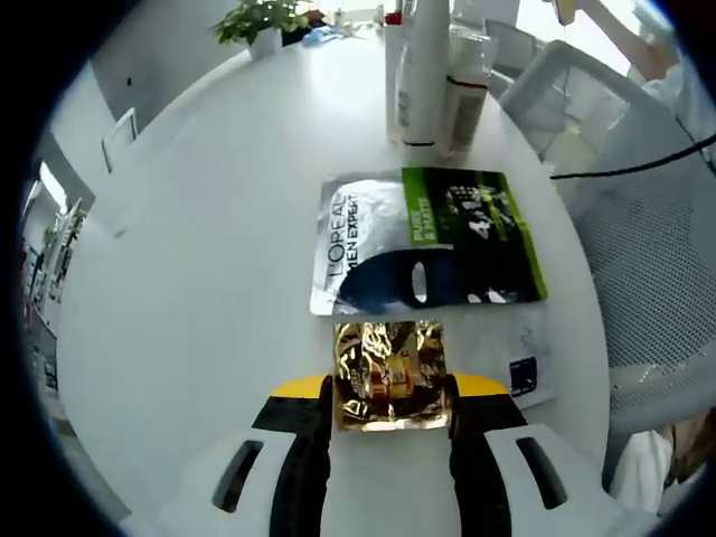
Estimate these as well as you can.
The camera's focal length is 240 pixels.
I need to know which is nearer the camera, pixel column 347, row 361 or pixel column 516, row 215. Answer: Pixel column 347, row 361.
Give an estimate of the distance between pixel column 198, row 143 and pixel column 543, row 159. I need it in cm. Answer: 47 cm.
From the camera, how far is pixel column 319, row 157? I need it in cm. Answer: 19 cm.
Distance, pixel column 347, row 361 to pixel column 516, row 215? I need it in cm. Answer: 16 cm.
Can you tell how far pixel column 543, row 159 is from the camera? I need it in cm. Answer: 20 cm.
Of pixel column 198, row 143 and pixel column 542, row 229, is the latter farther from the camera? True or false? Answer: False.
